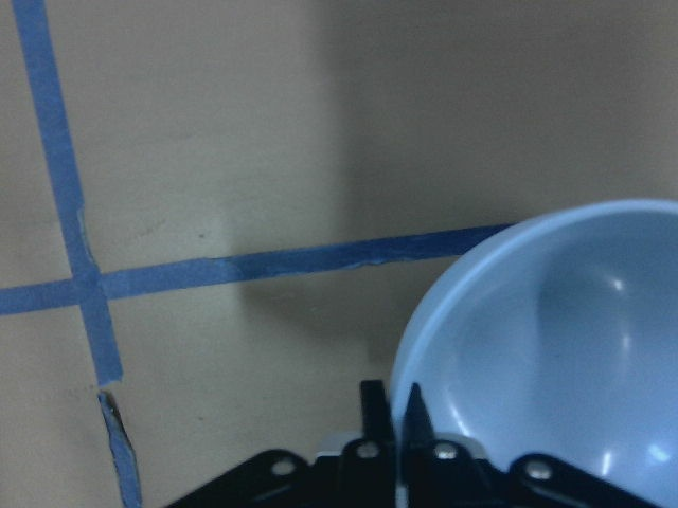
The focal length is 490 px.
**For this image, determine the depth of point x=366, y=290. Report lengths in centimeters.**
18.7 cm

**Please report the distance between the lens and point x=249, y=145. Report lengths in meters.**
0.173 m

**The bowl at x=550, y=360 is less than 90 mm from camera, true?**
no

